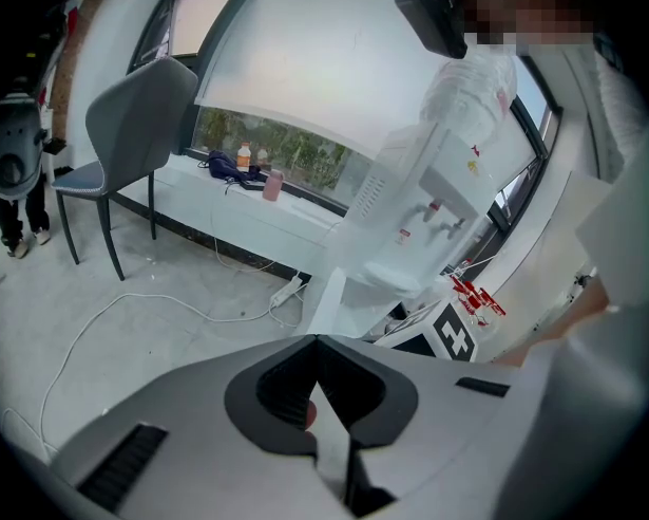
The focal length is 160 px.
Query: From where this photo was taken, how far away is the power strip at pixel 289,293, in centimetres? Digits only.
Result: 76.9
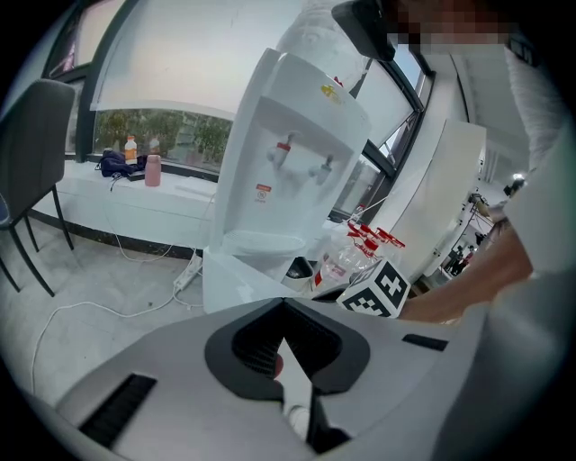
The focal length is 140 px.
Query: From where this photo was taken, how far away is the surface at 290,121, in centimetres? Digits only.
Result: 21.2
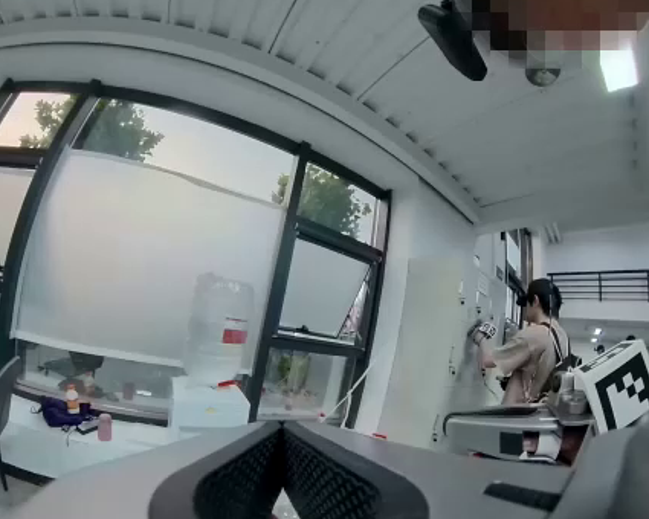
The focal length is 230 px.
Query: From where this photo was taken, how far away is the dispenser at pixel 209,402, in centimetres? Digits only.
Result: 65.9
